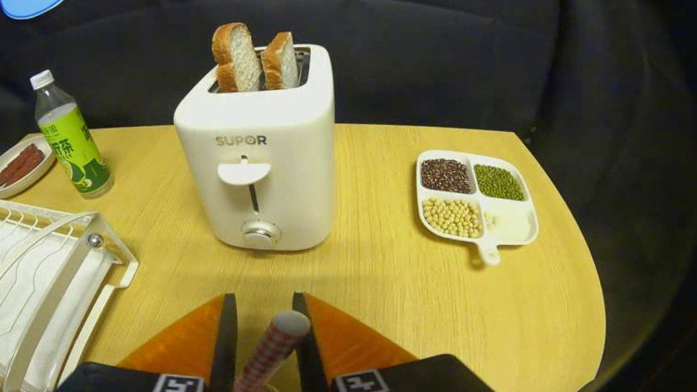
Which one is more in the foreground, pixel (9, 189) or pixel (469, 67)? Pixel (9, 189)
Which is further off, pixel (460, 57) or the checked handle at (267, 357)? Pixel (460, 57)
Work out whether pixel (349, 381) or pixel (286, 391) is the more distant one. Pixel (286, 391)
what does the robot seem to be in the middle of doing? maybe a kitchen task, holding a red and white patterned stick
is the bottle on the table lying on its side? no, it's standing upright
Pixel (442, 60) is how far from the camera? 52 centimetres
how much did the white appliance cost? can't tell from the photo
